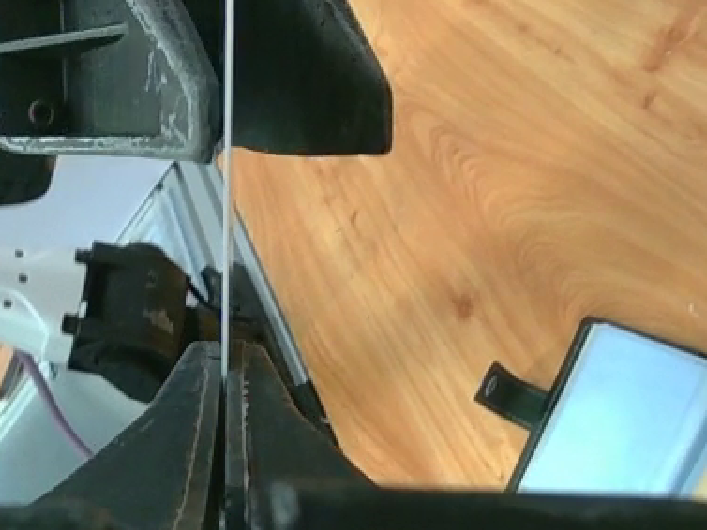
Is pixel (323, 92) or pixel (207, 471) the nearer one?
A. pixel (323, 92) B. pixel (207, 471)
B
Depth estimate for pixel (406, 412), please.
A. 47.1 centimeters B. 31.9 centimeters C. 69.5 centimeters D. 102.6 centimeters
A
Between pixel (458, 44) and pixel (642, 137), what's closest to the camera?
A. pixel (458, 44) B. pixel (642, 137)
B
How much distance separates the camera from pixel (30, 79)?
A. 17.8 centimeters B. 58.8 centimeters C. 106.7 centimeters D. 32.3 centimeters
A
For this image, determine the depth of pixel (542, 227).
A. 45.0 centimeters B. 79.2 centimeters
A
